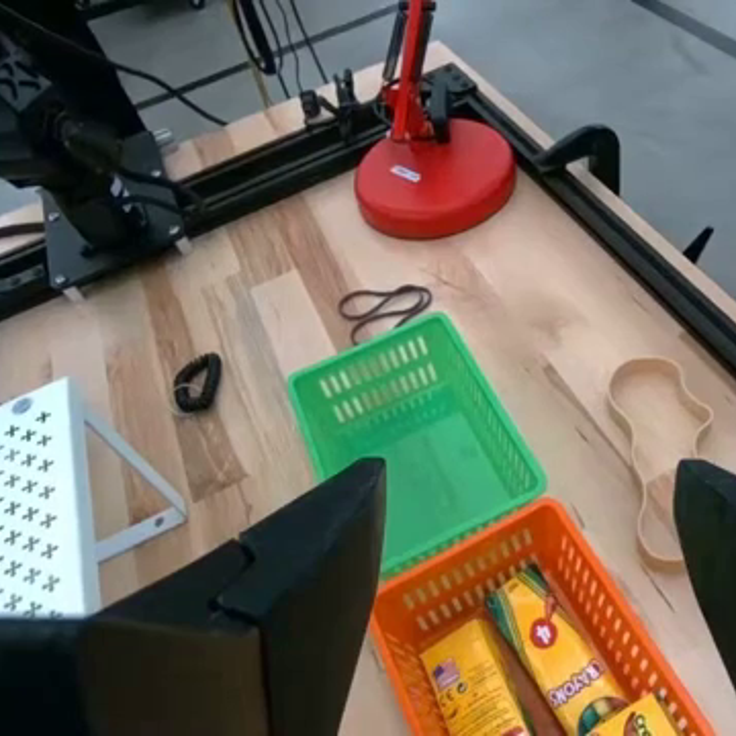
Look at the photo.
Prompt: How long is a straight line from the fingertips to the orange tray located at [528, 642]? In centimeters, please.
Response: 26.0 cm

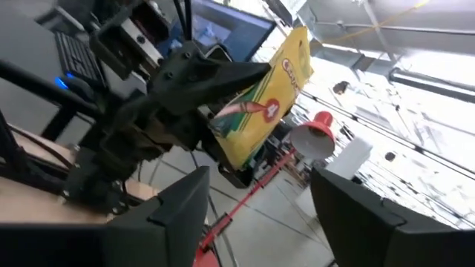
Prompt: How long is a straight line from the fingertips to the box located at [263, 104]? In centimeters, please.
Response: 4.8 cm

